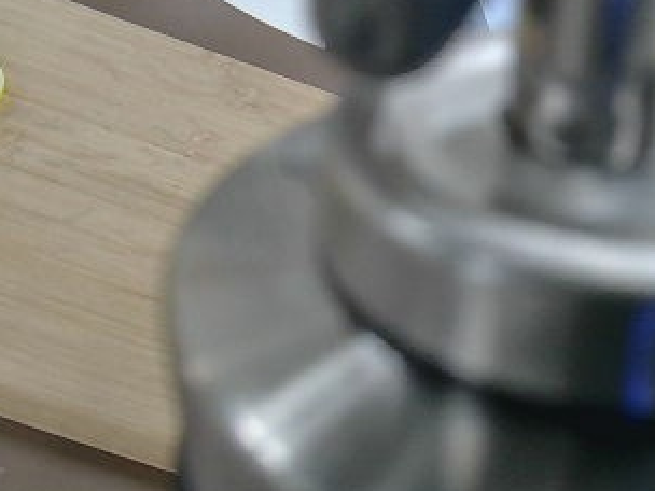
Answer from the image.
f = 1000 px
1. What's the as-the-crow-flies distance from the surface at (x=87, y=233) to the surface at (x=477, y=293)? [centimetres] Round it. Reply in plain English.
Straight-line distance, the surface at (x=87, y=233) to the surface at (x=477, y=293): 33 centimeters.
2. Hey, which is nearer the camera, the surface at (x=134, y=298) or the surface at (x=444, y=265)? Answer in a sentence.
The surface at (x=134, y=298) and the surface at (x=444, y=265) differ in depth, and the closer of them is the surface at (x=444, y=265).
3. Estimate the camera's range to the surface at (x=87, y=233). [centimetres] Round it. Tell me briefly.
The depth at the surface at (x=87, y=233) is 43 centimeters.
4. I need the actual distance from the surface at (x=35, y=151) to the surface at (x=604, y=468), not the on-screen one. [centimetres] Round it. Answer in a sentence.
From the surface at (x=35, y=151) to the surface at (x=604, y=468) it is 38 centimeters.
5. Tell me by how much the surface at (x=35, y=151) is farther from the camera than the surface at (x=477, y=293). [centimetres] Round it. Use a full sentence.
The distance from the camera to the surface at (x=35, y=151) minus the distance to the surface at (x=477, y=293) comes out to 33 centimeters.
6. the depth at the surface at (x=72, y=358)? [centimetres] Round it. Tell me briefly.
The depth of the surface at (x=72, y=358) is 38 centimeters.
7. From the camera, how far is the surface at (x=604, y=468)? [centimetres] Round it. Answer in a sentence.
The surface at (x=604, y=468) lies at roughly 12 centimeters from the camera.
